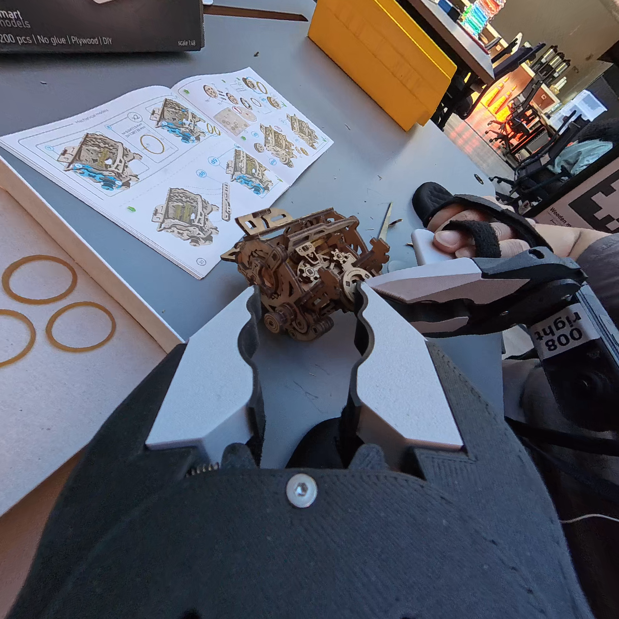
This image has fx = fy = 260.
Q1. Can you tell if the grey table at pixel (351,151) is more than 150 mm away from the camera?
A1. yes

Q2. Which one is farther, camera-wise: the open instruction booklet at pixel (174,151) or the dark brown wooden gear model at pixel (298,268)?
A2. The farther one is the open instruction booklet.

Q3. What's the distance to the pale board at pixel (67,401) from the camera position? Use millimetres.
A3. The depth is 122 mm.

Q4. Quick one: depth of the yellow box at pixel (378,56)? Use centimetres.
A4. 47.5 cm or so.

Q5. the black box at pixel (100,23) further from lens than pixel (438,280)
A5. yes

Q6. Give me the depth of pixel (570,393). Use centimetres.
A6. I'd say 17.4 cm.

